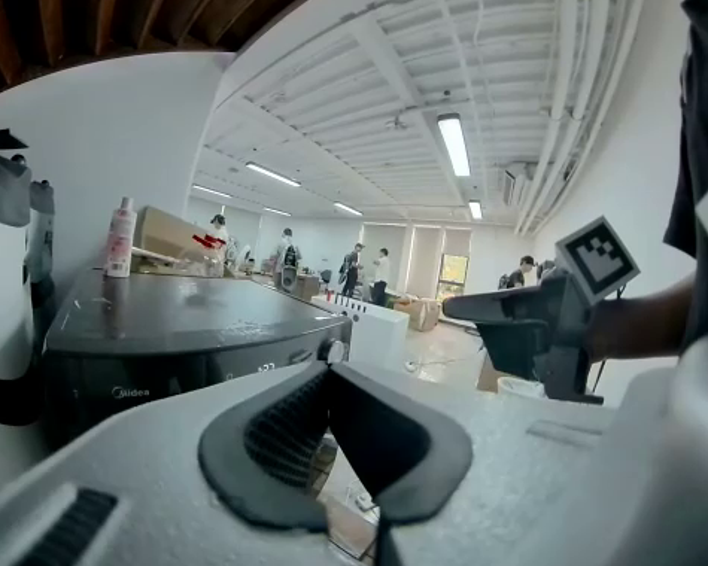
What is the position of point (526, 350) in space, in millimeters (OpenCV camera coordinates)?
(179, 74, 207)

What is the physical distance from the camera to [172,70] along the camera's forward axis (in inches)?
32.95

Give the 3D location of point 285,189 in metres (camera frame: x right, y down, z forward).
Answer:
(-1.474, -2.018, 4.475)

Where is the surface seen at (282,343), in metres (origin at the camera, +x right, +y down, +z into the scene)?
(-0.125, 0.109, 0.386)

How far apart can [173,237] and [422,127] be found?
7.893ft

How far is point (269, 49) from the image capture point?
3.390ft

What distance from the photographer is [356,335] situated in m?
3.240

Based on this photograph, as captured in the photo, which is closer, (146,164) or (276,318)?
(276,318)

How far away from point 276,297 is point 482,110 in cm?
250.4

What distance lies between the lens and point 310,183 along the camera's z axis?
4.317 metres

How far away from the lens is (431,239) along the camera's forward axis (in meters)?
4.950

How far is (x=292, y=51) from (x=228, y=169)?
143.34 inches

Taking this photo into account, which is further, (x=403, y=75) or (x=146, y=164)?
(x=403, y=75)

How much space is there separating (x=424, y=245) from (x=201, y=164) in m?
5.248

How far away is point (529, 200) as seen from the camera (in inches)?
112.57

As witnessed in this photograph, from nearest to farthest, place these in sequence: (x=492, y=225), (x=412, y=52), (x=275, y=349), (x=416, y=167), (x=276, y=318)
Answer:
(x=275, y=349), (x=276, y=318), (x=412, y=52), (x=416, y=167), (x=492, y=225)

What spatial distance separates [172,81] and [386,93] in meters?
1.881

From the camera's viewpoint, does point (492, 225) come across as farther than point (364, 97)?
Yes

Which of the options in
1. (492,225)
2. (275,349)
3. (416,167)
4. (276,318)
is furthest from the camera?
(492,225)

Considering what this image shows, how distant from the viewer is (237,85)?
55.16 inches

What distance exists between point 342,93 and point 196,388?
260.5cm

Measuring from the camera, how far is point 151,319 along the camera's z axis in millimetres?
291

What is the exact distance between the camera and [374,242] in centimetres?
484.5
